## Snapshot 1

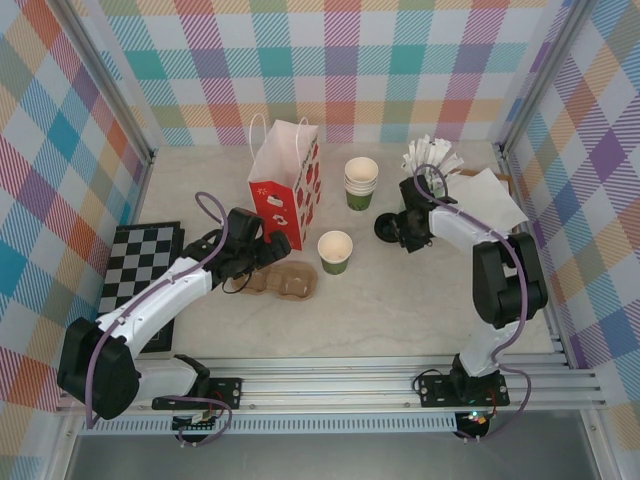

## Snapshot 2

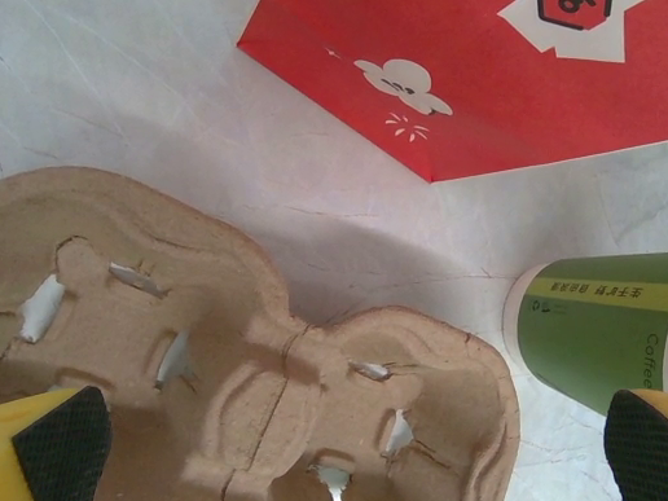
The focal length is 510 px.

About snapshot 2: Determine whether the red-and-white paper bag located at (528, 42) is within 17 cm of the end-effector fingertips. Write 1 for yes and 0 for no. 1
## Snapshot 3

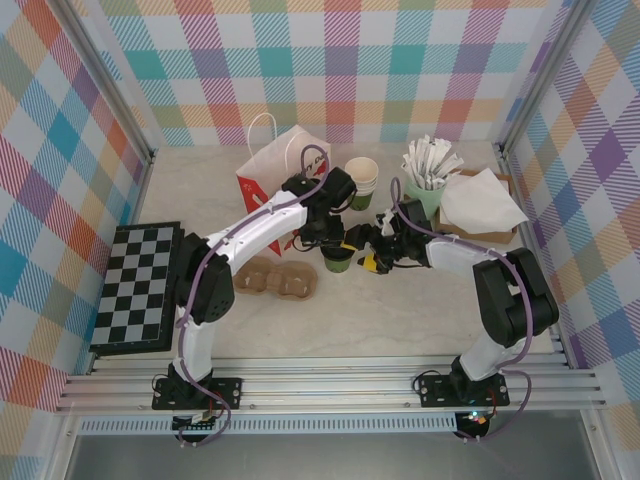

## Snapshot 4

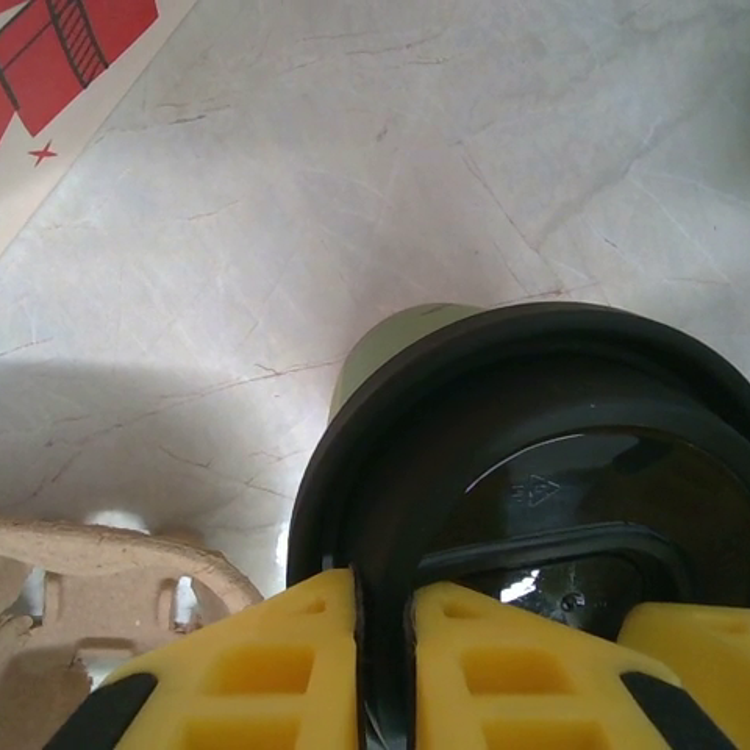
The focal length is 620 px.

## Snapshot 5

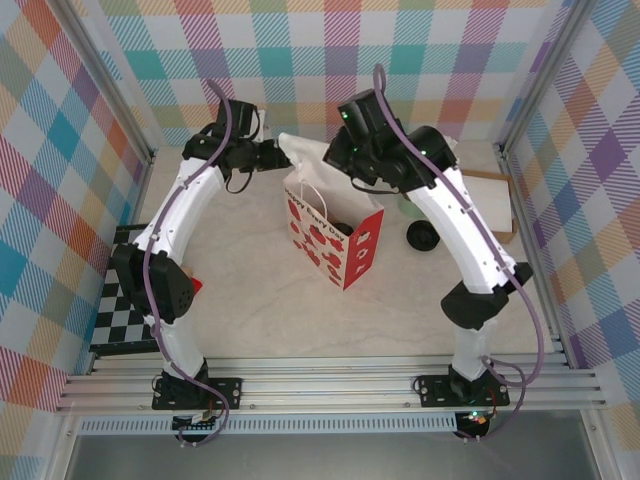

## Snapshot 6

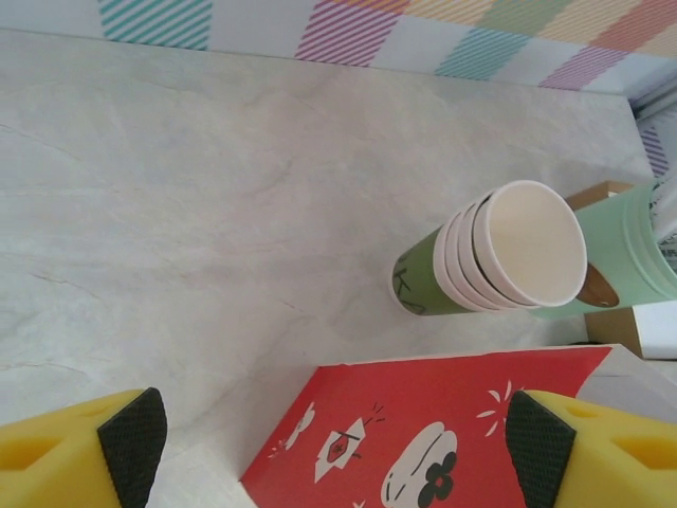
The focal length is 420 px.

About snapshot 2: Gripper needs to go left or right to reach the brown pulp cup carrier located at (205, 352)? The brown pulp cup carrier located at (205, 352)? left.
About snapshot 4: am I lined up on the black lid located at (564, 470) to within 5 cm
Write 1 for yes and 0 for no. 1
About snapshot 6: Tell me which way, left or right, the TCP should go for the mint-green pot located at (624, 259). Looks like right.
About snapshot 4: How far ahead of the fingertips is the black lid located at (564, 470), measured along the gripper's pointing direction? About 0.6 cm along the axis.
